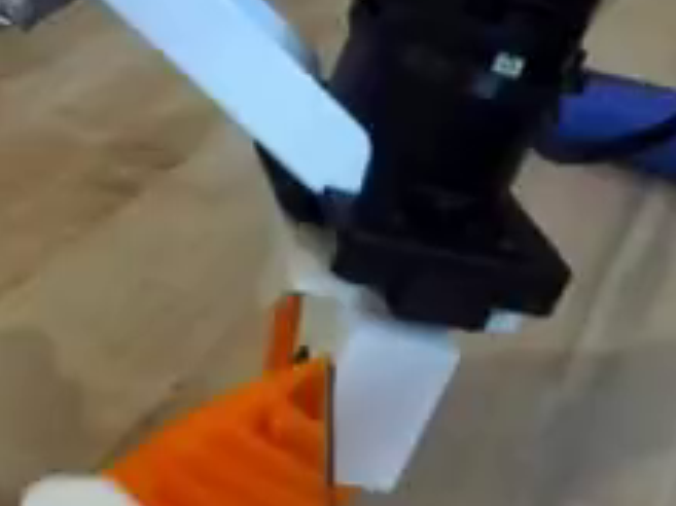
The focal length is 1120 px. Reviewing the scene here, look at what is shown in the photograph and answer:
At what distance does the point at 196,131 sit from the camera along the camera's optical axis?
628 millimetres

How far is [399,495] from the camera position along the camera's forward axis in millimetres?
400

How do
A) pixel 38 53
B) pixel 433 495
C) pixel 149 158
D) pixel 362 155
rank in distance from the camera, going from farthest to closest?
pixel 38 53
pixel 149 158
pixel 433 495
pixel 362 155

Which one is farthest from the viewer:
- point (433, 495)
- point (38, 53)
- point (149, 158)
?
point (38, 53)

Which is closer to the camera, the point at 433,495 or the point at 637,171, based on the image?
the point at 433,495

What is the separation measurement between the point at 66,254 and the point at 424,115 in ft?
0.905

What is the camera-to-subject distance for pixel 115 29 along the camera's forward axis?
734mm

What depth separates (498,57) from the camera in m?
0.273

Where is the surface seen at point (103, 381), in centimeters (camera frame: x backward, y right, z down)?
(-43.7, -9.2, 5.0)

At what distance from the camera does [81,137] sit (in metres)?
0.607

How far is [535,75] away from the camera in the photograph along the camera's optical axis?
279mm

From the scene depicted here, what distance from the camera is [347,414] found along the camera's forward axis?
0.972 feet

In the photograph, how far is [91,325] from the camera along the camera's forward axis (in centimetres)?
46.8

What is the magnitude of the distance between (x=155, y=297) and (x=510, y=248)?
23.7 centimetres

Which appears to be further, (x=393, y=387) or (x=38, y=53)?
(x=38, y=53)

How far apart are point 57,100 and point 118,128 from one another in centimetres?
4.7

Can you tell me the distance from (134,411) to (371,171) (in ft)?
0.604

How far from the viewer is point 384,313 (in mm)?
289

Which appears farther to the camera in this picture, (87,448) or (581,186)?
(581,186)

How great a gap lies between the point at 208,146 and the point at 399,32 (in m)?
0.347

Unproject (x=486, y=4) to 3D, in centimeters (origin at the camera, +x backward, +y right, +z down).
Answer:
(-27.0, 3.5, -5.8)

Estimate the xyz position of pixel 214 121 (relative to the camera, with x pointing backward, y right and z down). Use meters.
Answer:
(-0.638, -0.069, -0.073)

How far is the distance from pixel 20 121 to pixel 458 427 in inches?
12.40
